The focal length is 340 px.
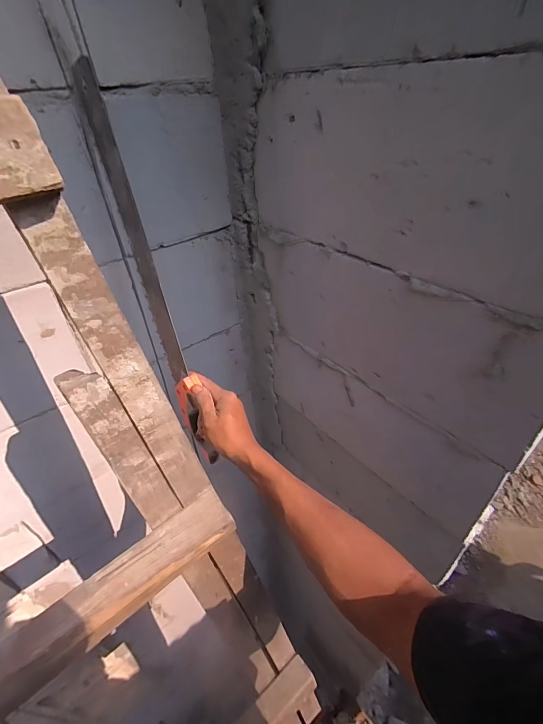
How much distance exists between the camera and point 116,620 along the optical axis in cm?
34.2

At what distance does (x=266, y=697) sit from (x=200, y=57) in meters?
0.951

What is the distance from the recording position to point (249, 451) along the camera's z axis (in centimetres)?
47.1

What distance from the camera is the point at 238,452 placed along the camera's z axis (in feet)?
1.543

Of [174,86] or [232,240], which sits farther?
[232,240]

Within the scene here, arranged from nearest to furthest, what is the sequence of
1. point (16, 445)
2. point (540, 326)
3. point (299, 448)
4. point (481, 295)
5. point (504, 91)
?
point (504, 91)
point (540, 326)
point (481, 295)
point (16, 445)
point (299, 448)

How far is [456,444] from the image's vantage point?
0.457 m

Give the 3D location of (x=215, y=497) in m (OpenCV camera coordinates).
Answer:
(-0.068, 0.164, 0.414)

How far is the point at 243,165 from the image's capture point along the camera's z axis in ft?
1.773

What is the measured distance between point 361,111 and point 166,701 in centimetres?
218.1

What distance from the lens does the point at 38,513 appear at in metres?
0.631

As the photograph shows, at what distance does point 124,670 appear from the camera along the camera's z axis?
1078mm

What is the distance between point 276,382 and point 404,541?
0.407m

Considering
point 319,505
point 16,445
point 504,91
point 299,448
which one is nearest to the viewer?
point 504,91

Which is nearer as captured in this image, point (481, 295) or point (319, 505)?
point (481, 295)

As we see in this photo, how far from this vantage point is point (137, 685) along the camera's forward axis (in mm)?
1280

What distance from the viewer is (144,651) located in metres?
1.302

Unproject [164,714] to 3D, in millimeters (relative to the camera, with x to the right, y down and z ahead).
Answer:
(-470, 1544, 1519)

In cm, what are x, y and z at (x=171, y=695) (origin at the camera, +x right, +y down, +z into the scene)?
(-44.2, 147.6, 153.3)

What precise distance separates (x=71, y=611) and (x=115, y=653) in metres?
0.970

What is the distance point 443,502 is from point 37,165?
24.76 inches

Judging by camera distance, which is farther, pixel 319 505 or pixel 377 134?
pixel 319 505

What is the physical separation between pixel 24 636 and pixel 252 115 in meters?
0.658
